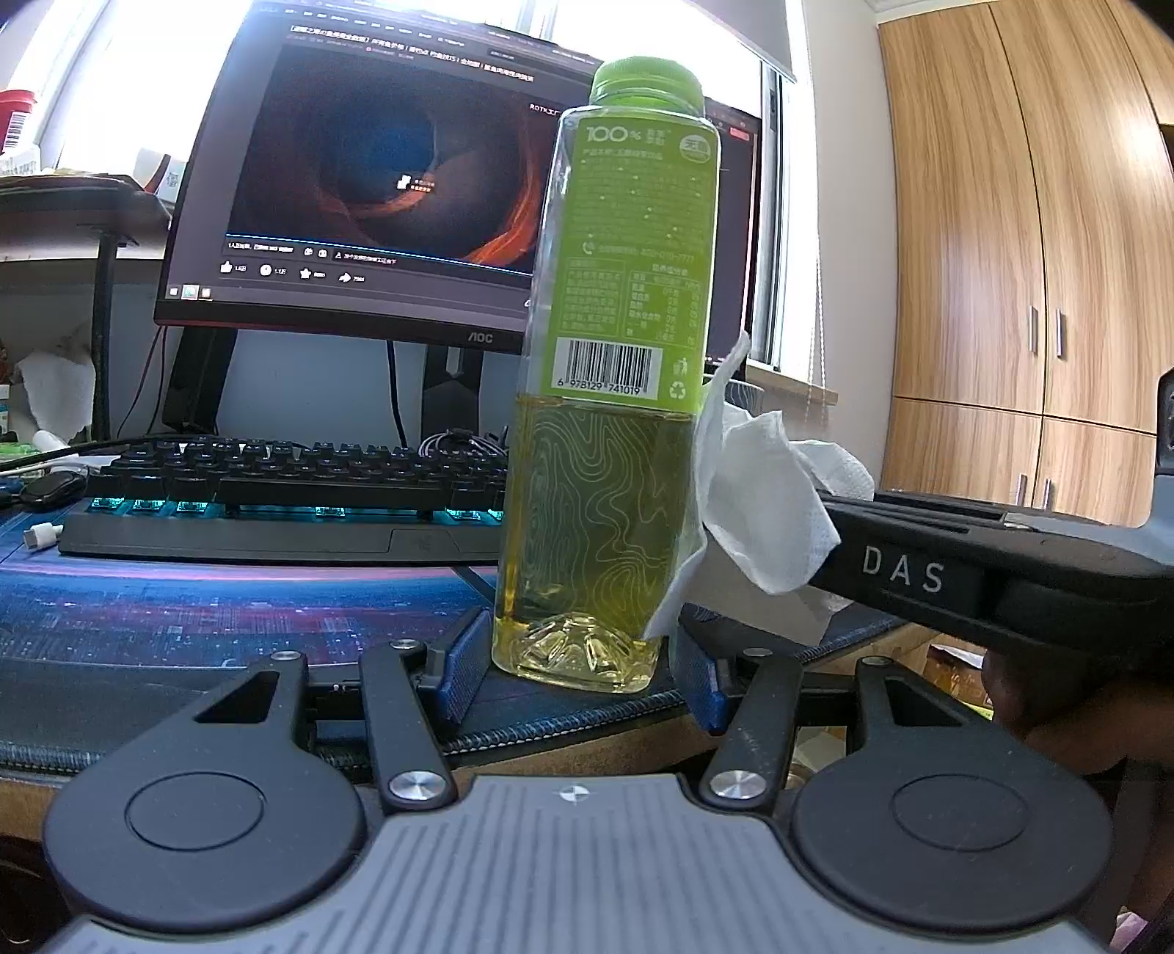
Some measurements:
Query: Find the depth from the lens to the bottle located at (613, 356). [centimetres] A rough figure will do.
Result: approx. 13 centimetres
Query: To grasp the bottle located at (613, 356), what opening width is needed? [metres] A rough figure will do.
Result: approx. 0.05 metres
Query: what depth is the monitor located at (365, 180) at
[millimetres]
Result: approx. 390 millimetres
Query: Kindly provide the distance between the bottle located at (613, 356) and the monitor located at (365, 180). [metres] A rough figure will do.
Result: approx. 0.40 metres
